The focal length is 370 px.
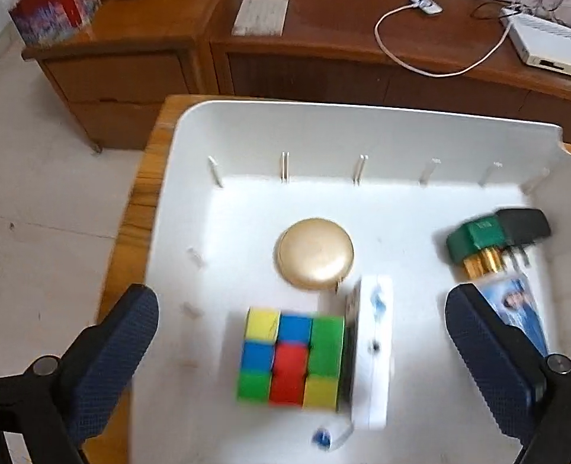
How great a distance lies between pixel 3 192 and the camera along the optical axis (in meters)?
1.05

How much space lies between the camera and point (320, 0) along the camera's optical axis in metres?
0.85

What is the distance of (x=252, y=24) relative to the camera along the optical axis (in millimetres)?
804

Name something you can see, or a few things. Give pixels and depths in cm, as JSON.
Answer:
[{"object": "round gold lid", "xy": [316, 253], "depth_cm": 25.7}, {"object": "white box", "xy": [373, 353], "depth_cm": 19.2}, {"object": "puzzle cube", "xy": [292, 357], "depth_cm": 19.2}, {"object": "white tray", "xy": [357, 128], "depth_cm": 23.7}]

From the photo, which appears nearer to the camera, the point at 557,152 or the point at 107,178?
the point at 557,152

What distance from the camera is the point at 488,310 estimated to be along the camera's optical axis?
9.0cm

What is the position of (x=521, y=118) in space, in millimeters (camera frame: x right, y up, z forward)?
(703, 316, 878)

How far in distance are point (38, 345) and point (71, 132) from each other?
0.75 m

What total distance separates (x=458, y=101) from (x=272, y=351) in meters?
0.93

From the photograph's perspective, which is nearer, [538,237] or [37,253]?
[538,237]

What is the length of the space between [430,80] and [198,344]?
0.85 meters

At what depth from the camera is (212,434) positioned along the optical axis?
0.22 m

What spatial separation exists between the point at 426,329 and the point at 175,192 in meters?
0.20

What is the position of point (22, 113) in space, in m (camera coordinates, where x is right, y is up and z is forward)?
(-1.127, 0.458, 1.187)

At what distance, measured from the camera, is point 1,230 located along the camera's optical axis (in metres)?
0.99

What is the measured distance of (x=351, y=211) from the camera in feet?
0.94

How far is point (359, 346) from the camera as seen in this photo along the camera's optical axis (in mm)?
193

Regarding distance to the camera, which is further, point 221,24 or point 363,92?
point 363,92
